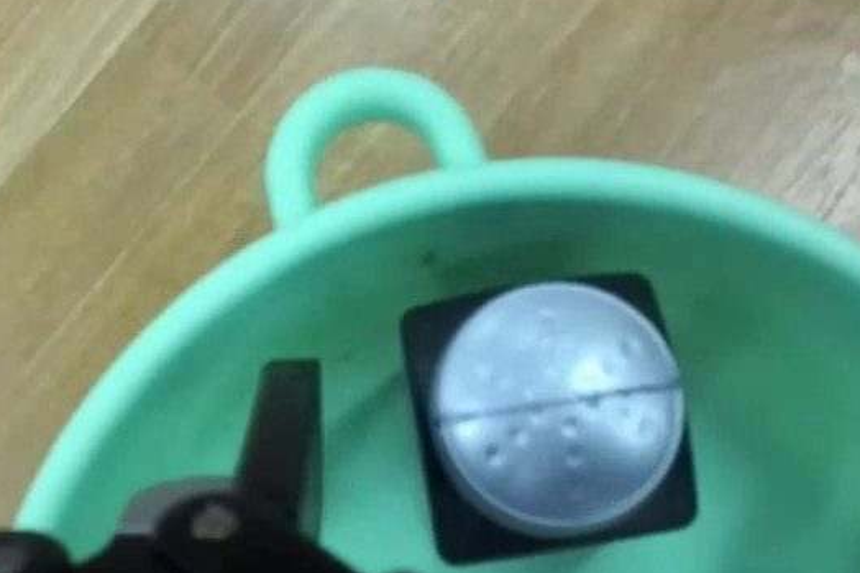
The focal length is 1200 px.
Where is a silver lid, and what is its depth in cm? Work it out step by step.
Pixel: (557, 399)
Endpoints: (558, 283), (558, 536)
Size in the image = 536 - 283 = 253 px
Actual size ≈ 3.3 cm
Depth = focal length · actual size / size in the image = 1200 · 3.3 / 253 = 15.7 cm
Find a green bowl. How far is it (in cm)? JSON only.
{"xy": [834, 568], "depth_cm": 19.9}
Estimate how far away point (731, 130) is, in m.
0.228
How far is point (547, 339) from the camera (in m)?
0.161
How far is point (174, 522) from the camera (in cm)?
11.4
